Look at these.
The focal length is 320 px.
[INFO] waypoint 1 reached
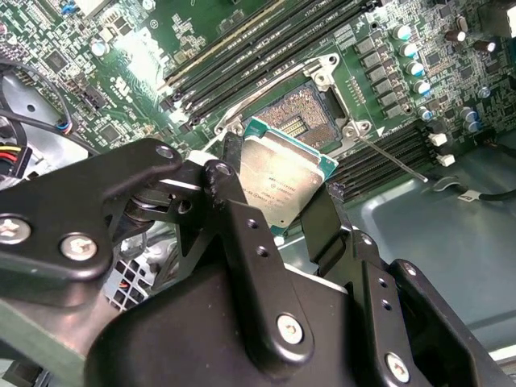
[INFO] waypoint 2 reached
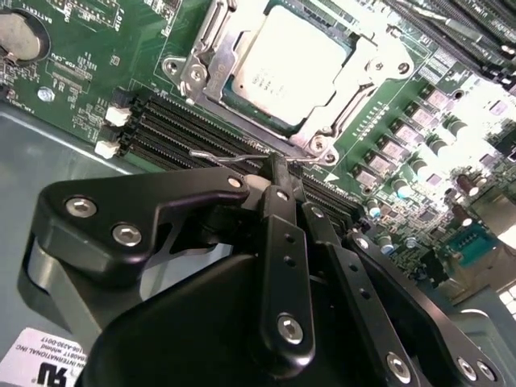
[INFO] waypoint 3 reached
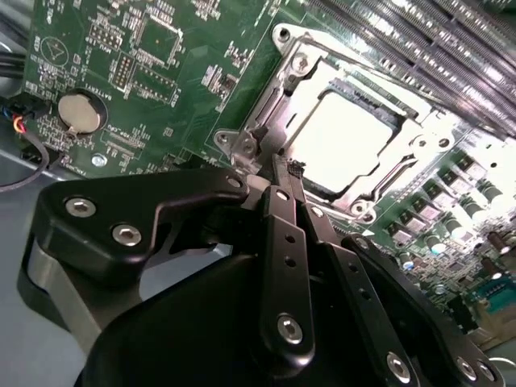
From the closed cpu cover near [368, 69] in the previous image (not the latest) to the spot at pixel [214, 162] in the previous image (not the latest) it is 92 mm.
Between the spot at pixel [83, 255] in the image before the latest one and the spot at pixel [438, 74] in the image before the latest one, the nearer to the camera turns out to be the spot at pixel [83, 255] in the image before the latest one.
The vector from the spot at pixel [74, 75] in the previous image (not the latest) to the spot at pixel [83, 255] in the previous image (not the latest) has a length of 130 mm.
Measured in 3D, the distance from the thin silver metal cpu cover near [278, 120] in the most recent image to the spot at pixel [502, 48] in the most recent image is 98 mm.
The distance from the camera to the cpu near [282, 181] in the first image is 151 mm.
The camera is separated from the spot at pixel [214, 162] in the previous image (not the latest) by 181 mm.
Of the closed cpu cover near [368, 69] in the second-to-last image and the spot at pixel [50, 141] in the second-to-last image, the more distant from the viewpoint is the spot at pixel [50, 141] in the second-to-last image.
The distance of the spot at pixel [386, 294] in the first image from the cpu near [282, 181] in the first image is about 75 mm.
